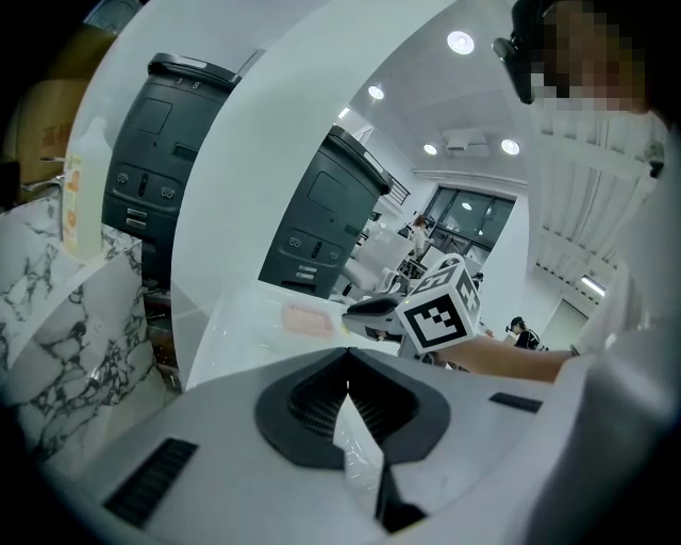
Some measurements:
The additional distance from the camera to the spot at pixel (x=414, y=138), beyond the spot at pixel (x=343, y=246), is 374.0 centimetres.
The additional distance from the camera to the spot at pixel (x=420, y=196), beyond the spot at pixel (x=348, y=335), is 596.7 centimetres.
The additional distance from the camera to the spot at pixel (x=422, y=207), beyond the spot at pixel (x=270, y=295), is 603.8 centimetres.
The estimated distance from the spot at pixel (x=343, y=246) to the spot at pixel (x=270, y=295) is 53.7 centimetres.
